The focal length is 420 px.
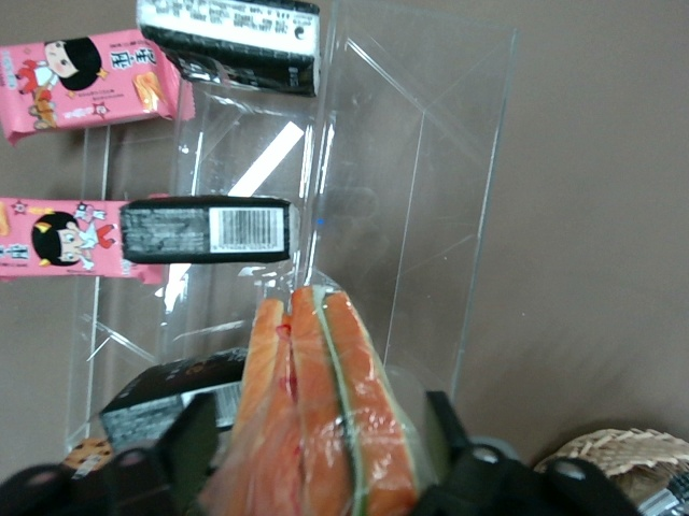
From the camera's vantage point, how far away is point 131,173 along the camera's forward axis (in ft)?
1.034

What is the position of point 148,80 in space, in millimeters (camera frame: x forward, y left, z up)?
(247, 121, 107)

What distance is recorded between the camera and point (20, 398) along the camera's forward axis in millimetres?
331

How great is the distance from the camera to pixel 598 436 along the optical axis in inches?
13.34

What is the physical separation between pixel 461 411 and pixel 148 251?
0.934 ft

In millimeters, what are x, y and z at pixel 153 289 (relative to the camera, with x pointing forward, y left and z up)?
(325, 154, -25)

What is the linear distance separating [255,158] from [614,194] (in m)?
0.289

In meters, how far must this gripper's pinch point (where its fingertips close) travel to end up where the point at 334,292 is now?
0.045

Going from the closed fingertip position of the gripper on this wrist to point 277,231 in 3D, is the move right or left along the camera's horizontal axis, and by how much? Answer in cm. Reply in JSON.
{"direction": "left", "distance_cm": 2.2}

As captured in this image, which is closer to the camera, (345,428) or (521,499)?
(521,499)

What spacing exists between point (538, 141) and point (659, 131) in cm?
10.0

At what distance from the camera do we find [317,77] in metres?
0.203

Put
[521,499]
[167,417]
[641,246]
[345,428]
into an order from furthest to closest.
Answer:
[641,246]
[167,417]
[345,428]
[521,499]

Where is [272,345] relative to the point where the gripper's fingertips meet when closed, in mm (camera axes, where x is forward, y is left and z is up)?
(4, 20, 20)

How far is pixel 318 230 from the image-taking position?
0.328 m

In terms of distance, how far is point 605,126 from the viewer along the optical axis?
1.078 feet

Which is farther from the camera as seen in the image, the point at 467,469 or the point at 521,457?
the point at 521,457

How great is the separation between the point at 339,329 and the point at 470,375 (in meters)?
0.233

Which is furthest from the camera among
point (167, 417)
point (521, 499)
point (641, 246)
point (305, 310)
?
point (641, 246)

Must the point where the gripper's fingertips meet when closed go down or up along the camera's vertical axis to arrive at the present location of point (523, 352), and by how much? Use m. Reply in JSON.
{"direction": "down", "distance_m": 0.026}

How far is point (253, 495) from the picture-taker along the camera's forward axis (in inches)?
4.23

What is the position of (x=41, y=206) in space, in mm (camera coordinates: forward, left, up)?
(251, 188, 32)

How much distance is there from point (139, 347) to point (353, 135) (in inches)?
9.44

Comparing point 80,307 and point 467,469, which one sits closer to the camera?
point 467,469

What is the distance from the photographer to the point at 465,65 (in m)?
0.318

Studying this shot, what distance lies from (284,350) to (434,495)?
0.087m

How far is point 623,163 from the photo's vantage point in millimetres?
333
